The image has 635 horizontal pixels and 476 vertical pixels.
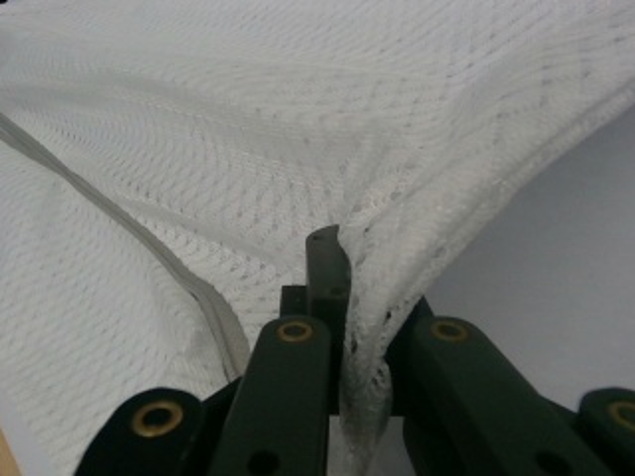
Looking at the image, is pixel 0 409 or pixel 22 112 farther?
pixel 22 112

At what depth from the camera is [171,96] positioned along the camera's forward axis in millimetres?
207

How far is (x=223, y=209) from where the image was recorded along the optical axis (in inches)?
6.68

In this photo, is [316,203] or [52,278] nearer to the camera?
[316,203]

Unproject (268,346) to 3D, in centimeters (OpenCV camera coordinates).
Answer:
(-0.8, 1.7, 6.8)

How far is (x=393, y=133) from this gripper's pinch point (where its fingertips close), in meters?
0.053

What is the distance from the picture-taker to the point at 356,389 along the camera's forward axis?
0.259ft

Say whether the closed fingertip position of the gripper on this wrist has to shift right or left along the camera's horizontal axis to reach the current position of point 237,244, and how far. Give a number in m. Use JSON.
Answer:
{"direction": "left", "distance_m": 0.037}

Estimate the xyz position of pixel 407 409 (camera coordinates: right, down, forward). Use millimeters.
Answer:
(15, 30, 74)

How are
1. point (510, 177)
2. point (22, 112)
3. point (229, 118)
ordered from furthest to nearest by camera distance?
point (22, 112), point (229, 118), point (510, 177)

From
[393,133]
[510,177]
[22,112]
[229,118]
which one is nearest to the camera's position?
[510,177]

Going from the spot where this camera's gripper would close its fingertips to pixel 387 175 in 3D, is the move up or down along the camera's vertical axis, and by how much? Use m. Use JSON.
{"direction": "up", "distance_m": 0.025}

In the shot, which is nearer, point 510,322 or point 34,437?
point 510,322

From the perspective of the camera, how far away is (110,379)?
0.536 feet

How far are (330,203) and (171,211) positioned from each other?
76 mm

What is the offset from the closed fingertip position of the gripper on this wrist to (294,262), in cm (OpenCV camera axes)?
(-1.4, 0.2, 2.8)

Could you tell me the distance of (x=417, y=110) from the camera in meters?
0.146

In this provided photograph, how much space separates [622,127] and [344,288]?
0.316ft

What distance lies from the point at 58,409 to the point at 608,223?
0.660ft

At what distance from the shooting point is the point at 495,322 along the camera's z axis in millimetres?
120

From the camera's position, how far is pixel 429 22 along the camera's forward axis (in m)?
0.173

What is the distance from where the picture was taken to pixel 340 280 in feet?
0.277

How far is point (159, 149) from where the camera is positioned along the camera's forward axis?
0.200 meters

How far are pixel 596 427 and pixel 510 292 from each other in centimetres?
7.0

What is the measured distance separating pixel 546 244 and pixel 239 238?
0.102 meters

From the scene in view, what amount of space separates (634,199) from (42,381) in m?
0.219

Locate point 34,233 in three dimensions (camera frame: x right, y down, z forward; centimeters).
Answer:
(-14.5, -0.3, 21.6)
